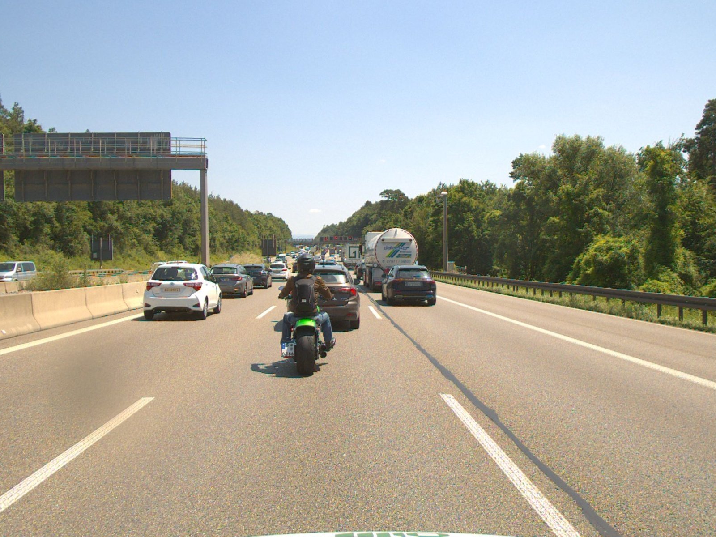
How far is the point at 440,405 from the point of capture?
26.3 ft

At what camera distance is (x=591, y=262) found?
4762cm

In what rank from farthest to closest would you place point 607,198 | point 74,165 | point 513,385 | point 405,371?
point 607,198 → point 74,165 → point 405,371 → point 513,385

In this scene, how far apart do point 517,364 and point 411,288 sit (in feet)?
49.9

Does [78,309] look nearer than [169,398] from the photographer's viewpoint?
No

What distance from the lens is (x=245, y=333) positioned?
52.7 feet

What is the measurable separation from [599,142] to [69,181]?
43.5 m

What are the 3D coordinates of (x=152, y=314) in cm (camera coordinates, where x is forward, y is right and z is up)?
(1942, -554, -117)

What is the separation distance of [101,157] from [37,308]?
95.6 ft

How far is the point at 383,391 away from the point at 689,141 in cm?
7800

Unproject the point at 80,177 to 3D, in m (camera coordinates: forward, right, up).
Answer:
(44.51, -17.15, 5.37)

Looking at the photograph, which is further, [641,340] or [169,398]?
[641,340]

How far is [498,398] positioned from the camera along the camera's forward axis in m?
8.58

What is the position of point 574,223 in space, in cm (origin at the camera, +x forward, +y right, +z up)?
(5793, 1732, 339)

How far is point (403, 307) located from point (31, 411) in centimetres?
1935

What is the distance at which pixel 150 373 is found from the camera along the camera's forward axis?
1016cm

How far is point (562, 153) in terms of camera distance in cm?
6600

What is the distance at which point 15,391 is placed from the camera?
344 inches

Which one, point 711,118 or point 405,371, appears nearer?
point 405,371

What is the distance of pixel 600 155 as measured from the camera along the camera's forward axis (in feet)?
210

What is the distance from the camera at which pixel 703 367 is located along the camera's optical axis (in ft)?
36.7

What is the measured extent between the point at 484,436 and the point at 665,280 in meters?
40.3

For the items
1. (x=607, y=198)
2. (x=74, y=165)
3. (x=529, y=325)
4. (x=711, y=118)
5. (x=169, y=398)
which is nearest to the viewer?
(x=169, y=398)
